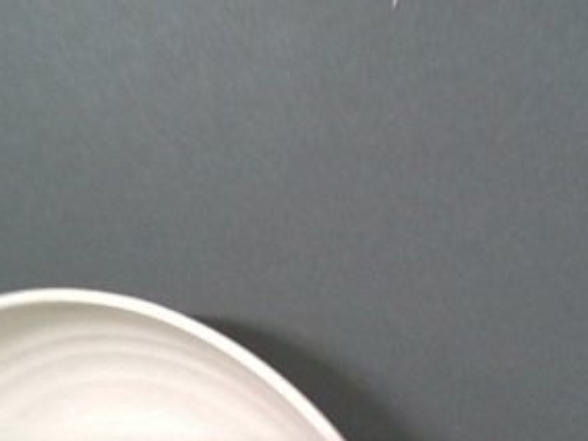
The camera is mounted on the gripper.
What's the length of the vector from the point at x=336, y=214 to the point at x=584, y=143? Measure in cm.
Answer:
6.6
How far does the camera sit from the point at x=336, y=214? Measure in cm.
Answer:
21.3
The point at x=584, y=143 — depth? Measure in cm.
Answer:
18.9
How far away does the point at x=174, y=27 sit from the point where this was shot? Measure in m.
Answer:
0.232
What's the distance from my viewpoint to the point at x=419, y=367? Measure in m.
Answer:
0.203
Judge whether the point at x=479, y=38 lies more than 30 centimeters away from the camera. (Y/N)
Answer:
N
